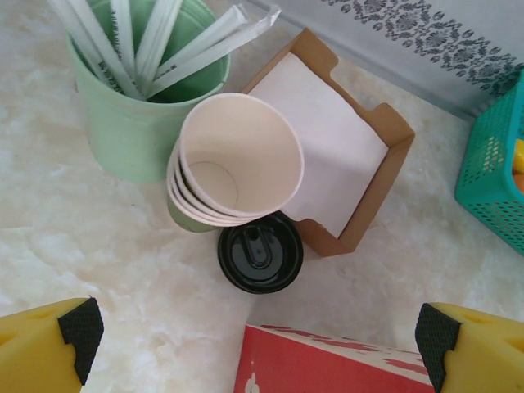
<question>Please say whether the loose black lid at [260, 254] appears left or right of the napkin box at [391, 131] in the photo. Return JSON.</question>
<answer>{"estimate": "left"}</answer>
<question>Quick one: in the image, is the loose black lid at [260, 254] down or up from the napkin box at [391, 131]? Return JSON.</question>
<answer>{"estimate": "down"}</answer>
